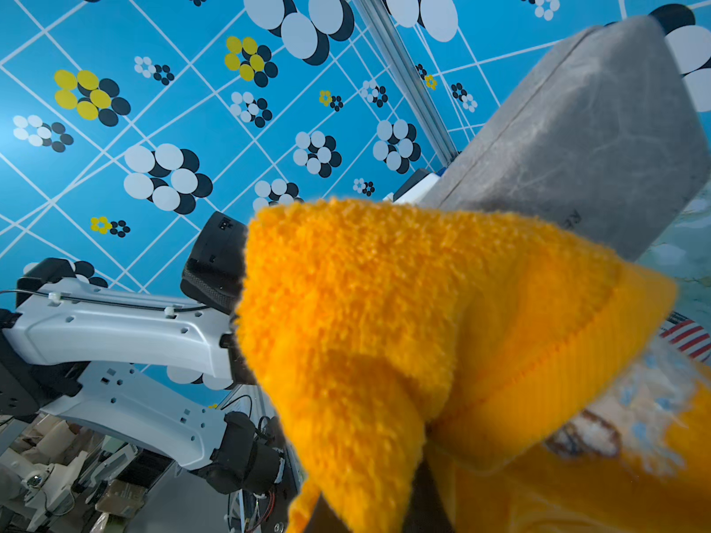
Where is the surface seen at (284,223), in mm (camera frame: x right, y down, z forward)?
(-15, -9, 63)

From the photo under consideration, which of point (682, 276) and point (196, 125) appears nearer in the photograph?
point (682, 276)

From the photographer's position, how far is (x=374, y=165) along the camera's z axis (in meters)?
0.78

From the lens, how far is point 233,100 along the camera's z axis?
622 mm

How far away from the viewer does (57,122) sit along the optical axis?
53.2 centimetres

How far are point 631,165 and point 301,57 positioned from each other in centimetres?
70.6

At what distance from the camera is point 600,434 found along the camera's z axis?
2.57 inches

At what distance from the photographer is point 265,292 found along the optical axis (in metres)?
0.06

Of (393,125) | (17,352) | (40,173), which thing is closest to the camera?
(17,352)

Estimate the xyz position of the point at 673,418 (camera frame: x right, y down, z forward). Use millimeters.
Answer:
(66, 30, 60)

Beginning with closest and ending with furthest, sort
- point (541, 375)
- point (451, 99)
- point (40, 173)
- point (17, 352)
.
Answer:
point (541, 375) → point (17, 352) → point (40, 173) → point (451, 99)

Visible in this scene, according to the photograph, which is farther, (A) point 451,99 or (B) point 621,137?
(A) point 451,99

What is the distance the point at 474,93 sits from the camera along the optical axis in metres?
0.64

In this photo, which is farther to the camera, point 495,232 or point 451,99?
point 451,99

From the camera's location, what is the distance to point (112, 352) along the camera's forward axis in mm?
270

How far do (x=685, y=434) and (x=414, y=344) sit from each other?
0.194 feet

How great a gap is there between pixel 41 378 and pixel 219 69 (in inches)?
22.02

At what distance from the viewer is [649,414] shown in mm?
62

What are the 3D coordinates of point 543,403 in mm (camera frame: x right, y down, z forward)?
(39, 26, 60)

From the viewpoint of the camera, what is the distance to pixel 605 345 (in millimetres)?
57

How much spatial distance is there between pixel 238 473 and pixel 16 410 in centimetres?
25.6

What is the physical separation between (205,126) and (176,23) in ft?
0.54

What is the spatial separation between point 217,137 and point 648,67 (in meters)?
0.69
